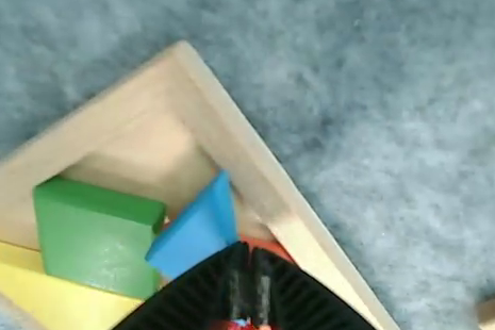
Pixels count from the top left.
Input: Any idea how wide the green square is, in m? Round it.
Output: Approximately 0.03 m.
Input: Tell me how far it is between the green square at column 96, row 231 and the blue triangle at column 202, row 229. (in m) Round it.
Output: Approximately 0.03 m.
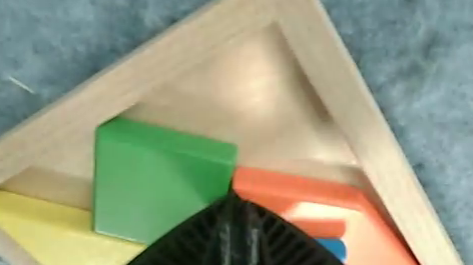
Input: Tell me how far it is between the green square at column 157, row 174 and the wooden tray at column 256, row 72. (in m) Round it.
Output: Approximately 0.04 m.
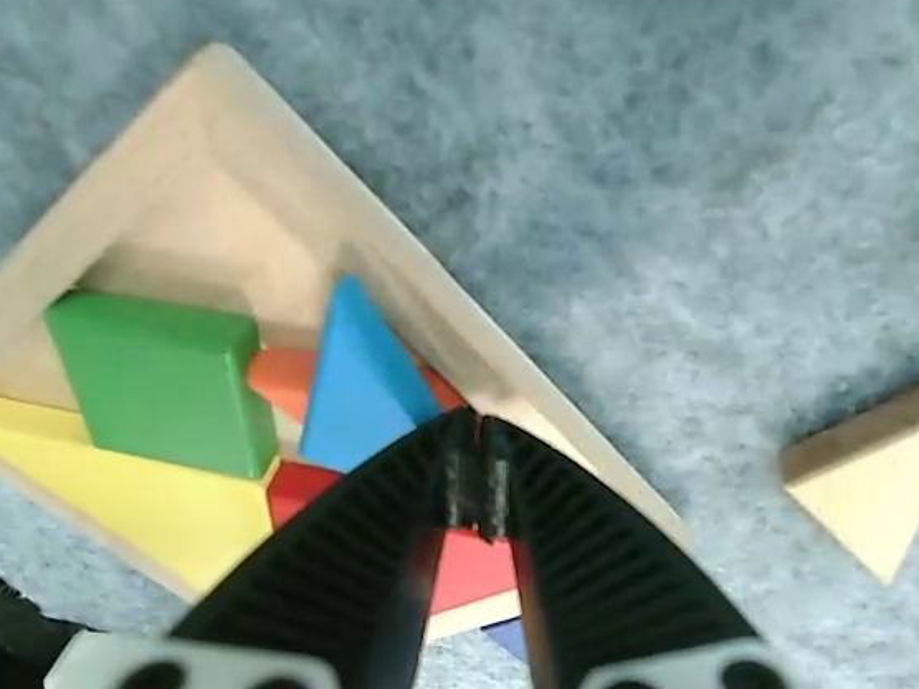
Input: Tell me how far it is between the green square at column 157, row 370 and the yellow triangle at column 875, row 489. (in m) Round it.
Output: Approximately 0.12 m.
